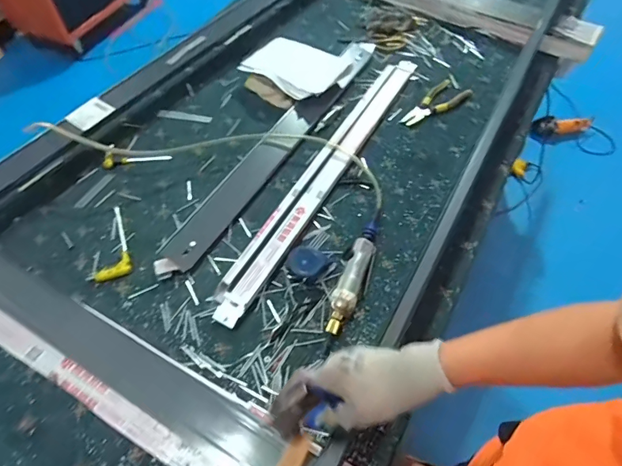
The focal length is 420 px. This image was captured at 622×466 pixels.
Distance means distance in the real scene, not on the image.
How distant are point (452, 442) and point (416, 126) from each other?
2.838 ft

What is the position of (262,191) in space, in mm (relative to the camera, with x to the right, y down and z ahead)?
(-98, -84, 866)

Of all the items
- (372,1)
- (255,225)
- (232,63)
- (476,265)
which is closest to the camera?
(255,225)

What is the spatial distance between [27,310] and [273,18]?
981 mm

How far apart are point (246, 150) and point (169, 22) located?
2057 mm

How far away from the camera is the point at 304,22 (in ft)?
3.946

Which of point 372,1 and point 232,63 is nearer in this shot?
point 232,63

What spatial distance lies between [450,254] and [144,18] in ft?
7.885

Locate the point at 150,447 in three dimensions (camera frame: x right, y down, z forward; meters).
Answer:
(-0.211, 0.281, 0.551)

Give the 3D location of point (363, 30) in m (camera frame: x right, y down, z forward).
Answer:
(0.140, -0.539, 1.133)

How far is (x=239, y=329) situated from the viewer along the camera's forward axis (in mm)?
701

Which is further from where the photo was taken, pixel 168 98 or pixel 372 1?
pixel 372 1

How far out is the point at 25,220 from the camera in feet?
2.680

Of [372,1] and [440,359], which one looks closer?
[440,359]

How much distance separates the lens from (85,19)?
7.092 ft

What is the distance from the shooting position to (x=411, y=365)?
1.409 ft

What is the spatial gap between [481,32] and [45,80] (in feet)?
6.120

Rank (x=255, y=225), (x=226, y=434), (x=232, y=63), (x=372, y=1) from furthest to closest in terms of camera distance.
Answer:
1. (x=372, y=1)
2. (x=232, y=63)
3. (x=255, y=225)
4. (x=226, y=434)

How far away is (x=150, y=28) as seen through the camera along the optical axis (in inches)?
96.12

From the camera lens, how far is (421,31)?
1.165 meters

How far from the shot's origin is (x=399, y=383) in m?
0.426

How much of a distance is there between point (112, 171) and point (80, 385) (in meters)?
0.462

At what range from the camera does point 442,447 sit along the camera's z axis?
119.3 centimetres
